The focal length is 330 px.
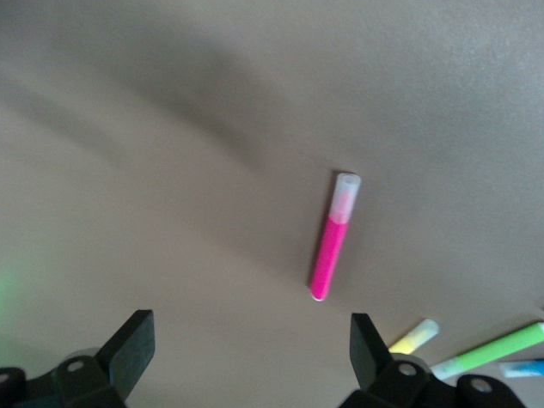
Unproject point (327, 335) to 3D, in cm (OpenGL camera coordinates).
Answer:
(6.0, -14.1, -35.4)

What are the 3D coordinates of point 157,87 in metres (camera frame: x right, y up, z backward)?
(-0.068, 0.070, -0.199)

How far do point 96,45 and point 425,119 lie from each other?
0.195m

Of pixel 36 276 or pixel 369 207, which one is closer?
pixel 369 207

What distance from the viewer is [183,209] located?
257 mm

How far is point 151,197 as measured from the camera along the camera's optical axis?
0.829 ft

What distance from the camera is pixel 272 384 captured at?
1.427 ft

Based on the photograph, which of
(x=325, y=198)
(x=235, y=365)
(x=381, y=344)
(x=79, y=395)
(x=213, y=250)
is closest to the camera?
(x=79, y=395)

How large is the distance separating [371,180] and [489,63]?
0.093m

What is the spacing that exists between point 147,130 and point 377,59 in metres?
0.147

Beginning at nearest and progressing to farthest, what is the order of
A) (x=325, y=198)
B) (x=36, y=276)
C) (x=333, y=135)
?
1. (x=333, y=135)
2. (x=325, y=198)
3. (x=36, y=276)

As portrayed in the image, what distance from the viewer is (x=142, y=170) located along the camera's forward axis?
23.8 centimetres

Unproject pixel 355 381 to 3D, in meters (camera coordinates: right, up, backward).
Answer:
(0.106, -0.226, -0.417)

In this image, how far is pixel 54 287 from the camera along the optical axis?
33.3 centimetres

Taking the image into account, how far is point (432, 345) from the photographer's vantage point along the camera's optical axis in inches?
13.93

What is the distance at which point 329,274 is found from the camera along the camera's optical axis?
0.917ft

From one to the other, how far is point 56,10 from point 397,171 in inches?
8.65

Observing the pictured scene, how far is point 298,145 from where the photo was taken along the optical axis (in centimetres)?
21.7

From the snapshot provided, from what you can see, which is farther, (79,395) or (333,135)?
(333,135)

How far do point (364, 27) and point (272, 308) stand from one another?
0.842 ft

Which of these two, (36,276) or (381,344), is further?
(36,276)

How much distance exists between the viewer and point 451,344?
1.154 feet

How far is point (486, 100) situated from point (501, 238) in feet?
0.394
